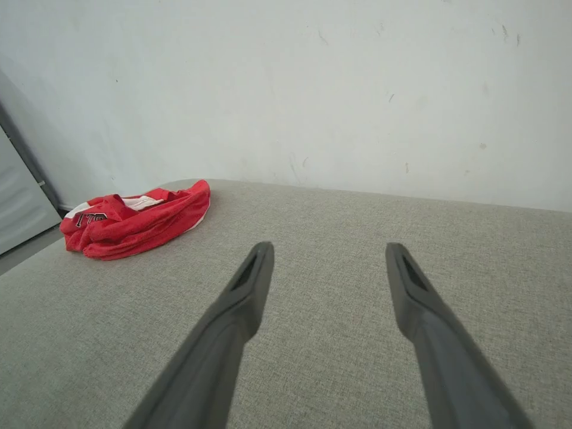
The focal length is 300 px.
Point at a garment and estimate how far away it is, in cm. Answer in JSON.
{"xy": [114, 227], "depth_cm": 35.2}
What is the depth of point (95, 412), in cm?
21.6
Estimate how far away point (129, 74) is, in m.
0.763
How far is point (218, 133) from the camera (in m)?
0.731
